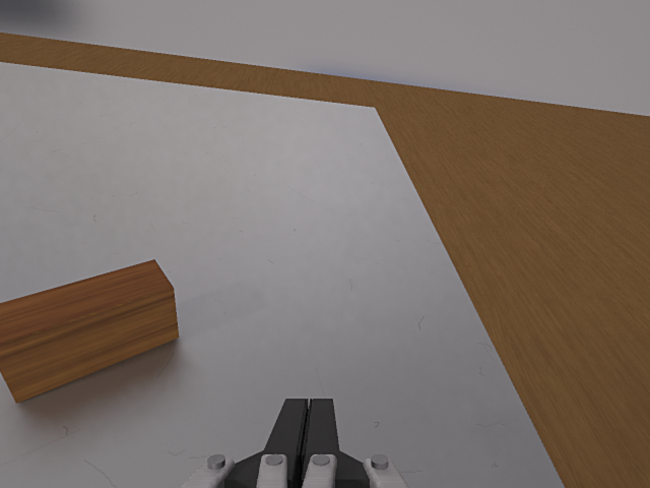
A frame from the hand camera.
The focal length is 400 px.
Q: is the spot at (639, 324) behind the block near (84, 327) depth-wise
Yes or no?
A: Yes.
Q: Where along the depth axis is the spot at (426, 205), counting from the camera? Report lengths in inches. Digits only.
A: 83.6
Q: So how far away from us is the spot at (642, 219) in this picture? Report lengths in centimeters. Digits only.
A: 234.8
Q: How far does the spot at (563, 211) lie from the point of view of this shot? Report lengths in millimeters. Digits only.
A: 2286
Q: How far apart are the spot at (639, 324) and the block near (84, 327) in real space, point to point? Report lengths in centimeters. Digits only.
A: 189.3
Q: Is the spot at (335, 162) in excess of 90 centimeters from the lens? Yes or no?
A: No.
